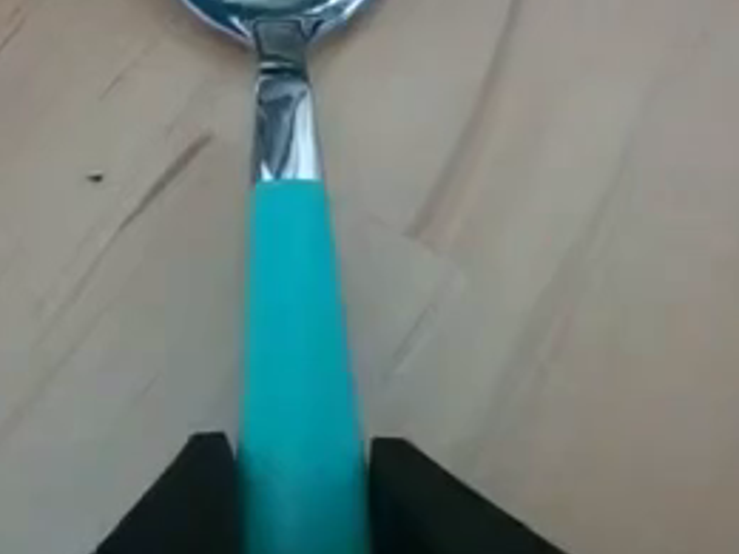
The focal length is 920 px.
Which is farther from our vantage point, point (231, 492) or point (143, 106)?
point (143, 106)

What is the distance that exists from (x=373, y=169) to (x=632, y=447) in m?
0.04

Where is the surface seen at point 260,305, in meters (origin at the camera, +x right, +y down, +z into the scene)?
(-0.011, 0.003, 0.092)

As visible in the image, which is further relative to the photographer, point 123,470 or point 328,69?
point 328,69

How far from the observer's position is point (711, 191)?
0.10 m

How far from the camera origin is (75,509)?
82mm

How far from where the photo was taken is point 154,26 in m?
0.10

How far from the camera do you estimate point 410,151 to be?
0.342 ft

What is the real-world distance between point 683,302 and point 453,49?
0.04 meters

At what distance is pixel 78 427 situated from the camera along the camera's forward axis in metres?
0.09

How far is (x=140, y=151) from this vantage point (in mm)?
99

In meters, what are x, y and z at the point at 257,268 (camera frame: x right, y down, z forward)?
(-0.012, -0.001, 0.094)

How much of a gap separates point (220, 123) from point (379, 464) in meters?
0.04

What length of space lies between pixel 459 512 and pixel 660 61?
52 millimetres

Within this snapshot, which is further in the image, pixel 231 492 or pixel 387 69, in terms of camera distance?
pixel 387 69

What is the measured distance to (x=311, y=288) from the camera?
0.306 feet

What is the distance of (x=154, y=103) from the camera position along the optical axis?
10.1cm

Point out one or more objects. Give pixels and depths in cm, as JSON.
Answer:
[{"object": "teal-handled spoon", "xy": [274, 146], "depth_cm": 10.0}]
